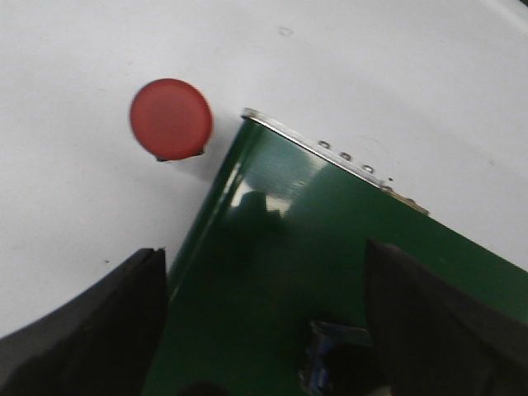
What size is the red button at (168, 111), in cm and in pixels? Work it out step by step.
True size ≈ 3.9 cm
Edges: (158, 80), (184, 158)
Apparent size = √((184 - 158)² + (158 - 80)²) = 82 px
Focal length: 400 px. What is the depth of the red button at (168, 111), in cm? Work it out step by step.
Depth = focal length × true size / apparent size = 400 × 3.9 / 82 = 19.0 cm
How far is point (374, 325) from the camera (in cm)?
11.5
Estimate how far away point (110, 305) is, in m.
0.085
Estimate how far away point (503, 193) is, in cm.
31.5
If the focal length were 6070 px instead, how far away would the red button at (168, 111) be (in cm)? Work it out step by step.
Depth = focal length × true size / apparent size = 6070 × 3.9 / 82 = 288.7 cm
